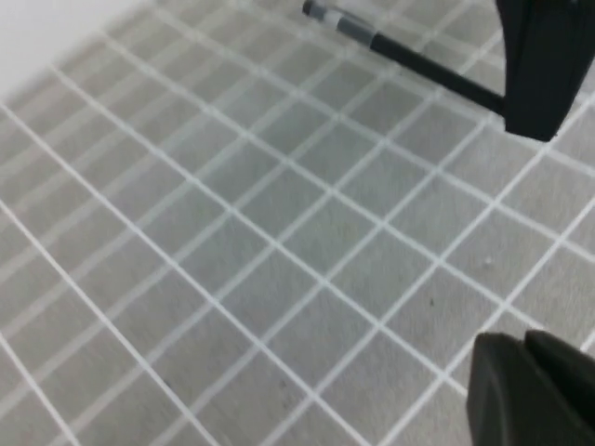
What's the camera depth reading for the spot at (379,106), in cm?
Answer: 32.4 centimeters, roughly.
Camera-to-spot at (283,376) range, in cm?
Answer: The camera is 24.1 centimeters from the spot at (283,376).
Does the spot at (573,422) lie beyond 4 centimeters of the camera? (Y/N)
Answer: Y
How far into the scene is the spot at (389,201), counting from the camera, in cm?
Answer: Somewhere near 28.6 centimeters.
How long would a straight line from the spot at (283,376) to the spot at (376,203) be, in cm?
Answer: Roughly 10.1 centimeters.
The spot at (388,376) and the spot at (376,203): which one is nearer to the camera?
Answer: It looks like the spot at (388,376) is nearer.
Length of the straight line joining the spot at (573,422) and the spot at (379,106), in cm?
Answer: Approximately 26.8 centimeters.
